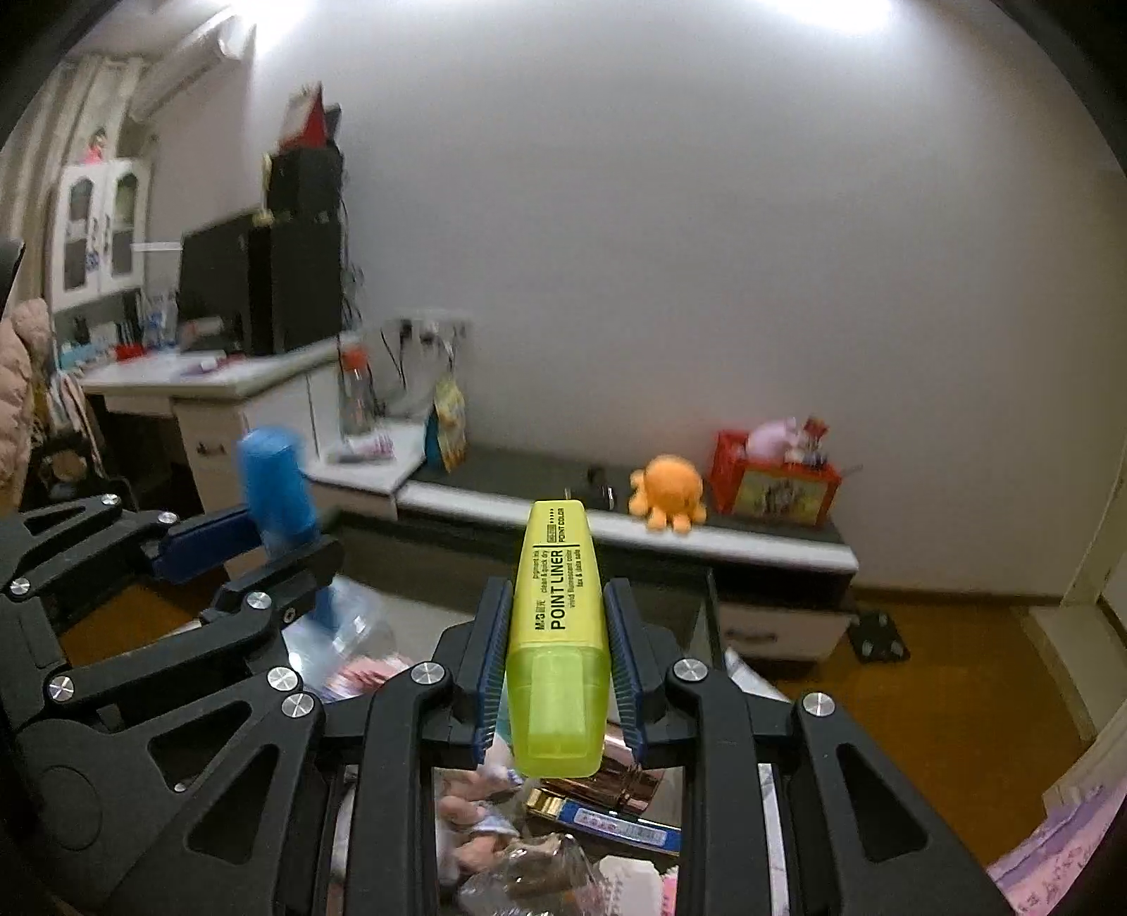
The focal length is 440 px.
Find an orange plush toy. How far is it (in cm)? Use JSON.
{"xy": [670, 487], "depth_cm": 95.9}
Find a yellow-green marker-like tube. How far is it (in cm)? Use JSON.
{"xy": [557, 666], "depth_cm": 9.3}
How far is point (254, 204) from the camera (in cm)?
103.9
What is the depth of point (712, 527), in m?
1.002
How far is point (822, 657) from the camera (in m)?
1.007
